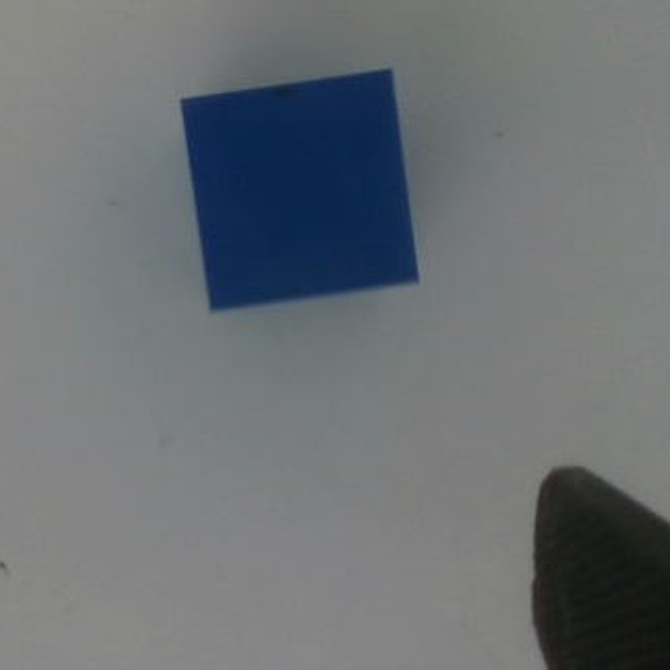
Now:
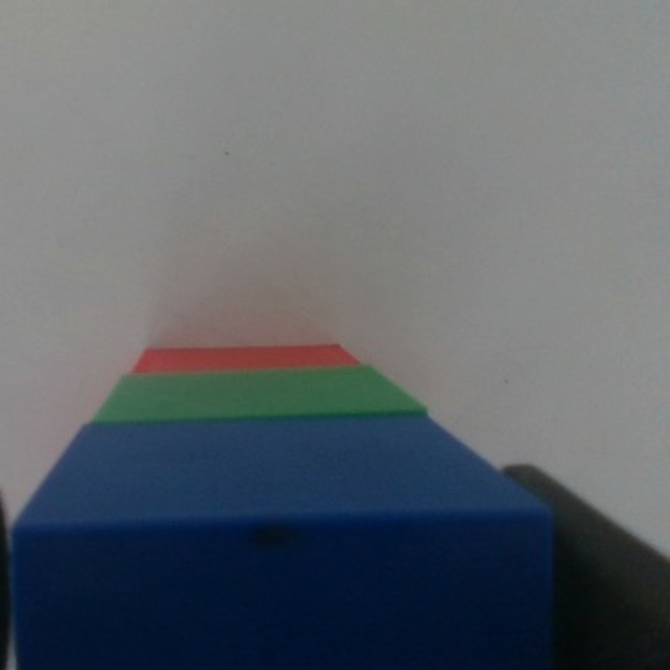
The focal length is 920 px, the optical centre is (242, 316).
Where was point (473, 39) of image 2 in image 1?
out of view
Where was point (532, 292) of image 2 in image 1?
out of view
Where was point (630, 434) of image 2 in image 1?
out of view
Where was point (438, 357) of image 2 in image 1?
out of view
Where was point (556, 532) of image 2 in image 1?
on the gripper
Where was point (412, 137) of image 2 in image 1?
out of view
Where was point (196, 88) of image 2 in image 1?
out of view
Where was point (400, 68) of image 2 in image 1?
out of view
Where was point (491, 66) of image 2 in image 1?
out of view
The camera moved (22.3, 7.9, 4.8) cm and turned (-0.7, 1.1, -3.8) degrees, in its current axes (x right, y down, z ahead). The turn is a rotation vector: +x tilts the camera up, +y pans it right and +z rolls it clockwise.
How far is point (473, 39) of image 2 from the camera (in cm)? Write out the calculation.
In image 1: out of view, so can't triangulate
Estimated depth ~ 22.7 cm
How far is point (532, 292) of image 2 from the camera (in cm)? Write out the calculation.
In image 1: out of view, so can't triangulate
Estimated depth ~ 23.1 cm
